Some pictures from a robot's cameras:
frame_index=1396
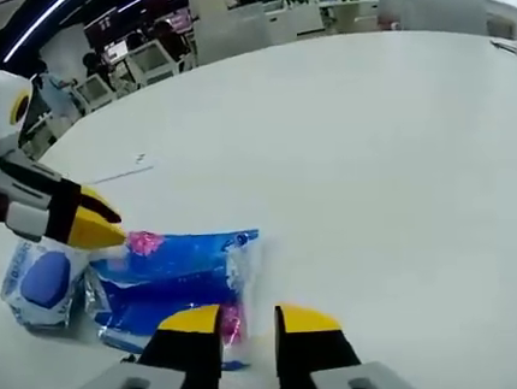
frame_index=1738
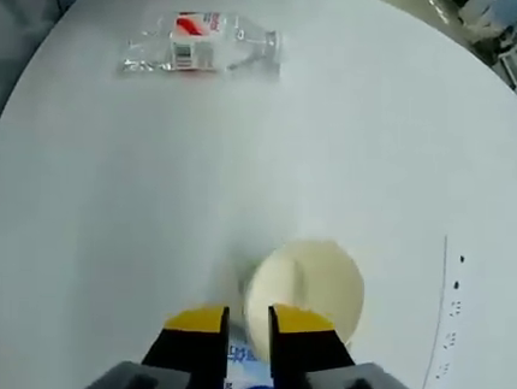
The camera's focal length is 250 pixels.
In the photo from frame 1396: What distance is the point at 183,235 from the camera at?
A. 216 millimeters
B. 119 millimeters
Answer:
A
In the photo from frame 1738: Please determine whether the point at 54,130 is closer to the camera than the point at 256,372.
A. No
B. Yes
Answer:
A
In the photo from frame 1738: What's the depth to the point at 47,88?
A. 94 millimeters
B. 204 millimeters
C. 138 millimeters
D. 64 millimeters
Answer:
B
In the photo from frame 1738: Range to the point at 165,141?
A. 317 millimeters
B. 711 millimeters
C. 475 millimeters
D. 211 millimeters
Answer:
D
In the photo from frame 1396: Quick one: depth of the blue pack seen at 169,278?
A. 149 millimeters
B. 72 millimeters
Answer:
A
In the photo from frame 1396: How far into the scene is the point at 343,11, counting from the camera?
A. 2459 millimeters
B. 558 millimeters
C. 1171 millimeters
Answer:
A
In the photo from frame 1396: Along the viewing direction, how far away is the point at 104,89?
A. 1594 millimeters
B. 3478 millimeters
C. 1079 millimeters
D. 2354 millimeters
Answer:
D
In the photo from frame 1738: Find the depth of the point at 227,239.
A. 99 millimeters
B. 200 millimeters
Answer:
B
